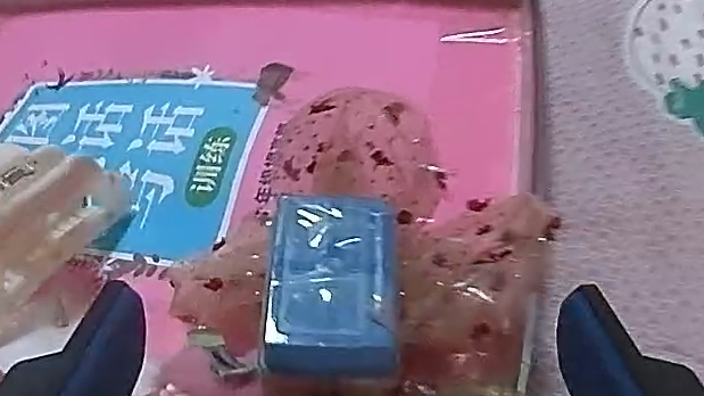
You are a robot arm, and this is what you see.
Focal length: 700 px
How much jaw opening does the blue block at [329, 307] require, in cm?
It measures about 2.9 centimetres.
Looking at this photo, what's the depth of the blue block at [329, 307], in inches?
Roughly 5.9 inches.
